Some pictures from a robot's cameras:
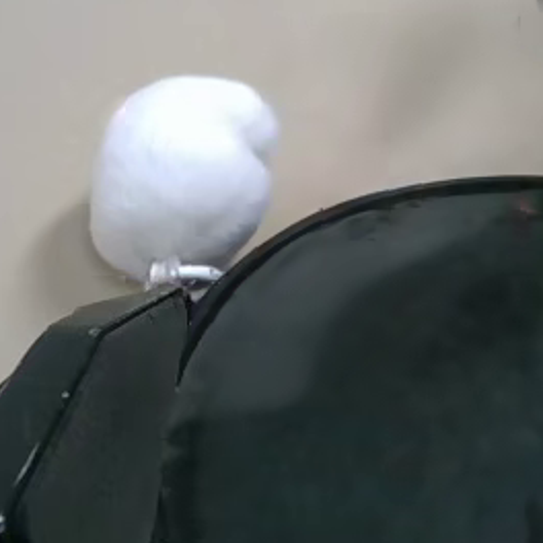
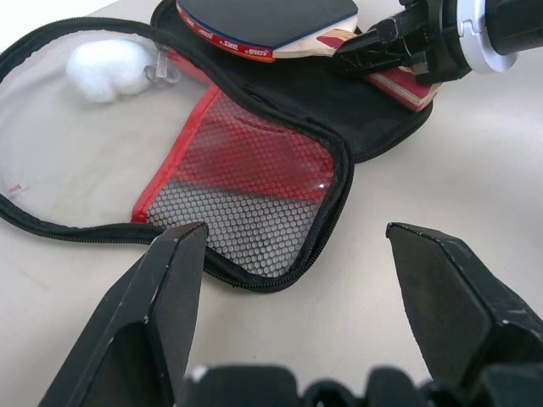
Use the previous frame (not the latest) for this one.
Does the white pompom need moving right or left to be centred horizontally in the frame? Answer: right
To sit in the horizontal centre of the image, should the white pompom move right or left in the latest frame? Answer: right
